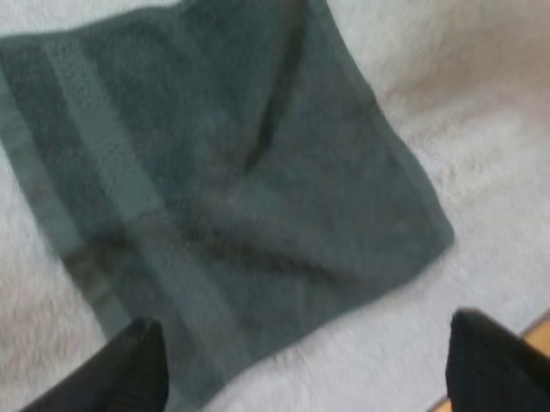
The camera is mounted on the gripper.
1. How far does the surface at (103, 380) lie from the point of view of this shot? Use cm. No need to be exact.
8
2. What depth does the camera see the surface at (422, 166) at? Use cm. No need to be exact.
46
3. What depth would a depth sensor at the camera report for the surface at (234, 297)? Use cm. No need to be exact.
37
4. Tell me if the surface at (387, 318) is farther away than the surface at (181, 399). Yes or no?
yes
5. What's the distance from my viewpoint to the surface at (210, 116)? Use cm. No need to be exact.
39
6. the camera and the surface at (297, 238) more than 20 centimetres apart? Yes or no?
yes
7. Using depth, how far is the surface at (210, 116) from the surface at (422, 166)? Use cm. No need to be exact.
19
